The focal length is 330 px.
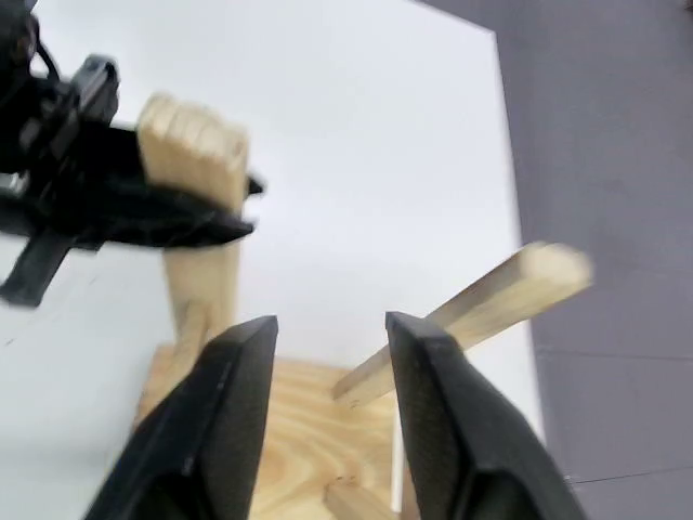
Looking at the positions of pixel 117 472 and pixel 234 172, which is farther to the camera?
pixel 234 172

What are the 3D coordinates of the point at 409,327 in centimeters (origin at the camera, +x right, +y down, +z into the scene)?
(1.7, 1.2, 8.4)

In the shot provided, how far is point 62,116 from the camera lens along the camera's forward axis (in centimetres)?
13.4

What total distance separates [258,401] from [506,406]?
5.5 centimetres

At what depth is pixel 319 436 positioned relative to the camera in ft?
0.889

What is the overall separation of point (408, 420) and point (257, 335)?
43mm

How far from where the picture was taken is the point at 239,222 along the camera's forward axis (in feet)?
0.487

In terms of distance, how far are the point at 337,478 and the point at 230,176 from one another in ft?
0.794

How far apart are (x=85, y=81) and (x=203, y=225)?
3.54 inches

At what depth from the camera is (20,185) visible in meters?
0.126

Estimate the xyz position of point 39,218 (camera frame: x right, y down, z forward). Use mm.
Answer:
(-122, -26, 131)

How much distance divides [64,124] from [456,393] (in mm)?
177

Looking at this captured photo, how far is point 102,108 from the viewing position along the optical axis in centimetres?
16.2

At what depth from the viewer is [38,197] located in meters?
0.128

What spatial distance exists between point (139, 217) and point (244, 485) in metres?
0.113

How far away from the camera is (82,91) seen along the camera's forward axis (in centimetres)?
14.6

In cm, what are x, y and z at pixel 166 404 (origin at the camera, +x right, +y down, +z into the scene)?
(-3.3, 2.3, 6.2)

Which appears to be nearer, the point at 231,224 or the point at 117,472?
the point at 117,472

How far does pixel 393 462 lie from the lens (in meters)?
0.288

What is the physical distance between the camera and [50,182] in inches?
5.12
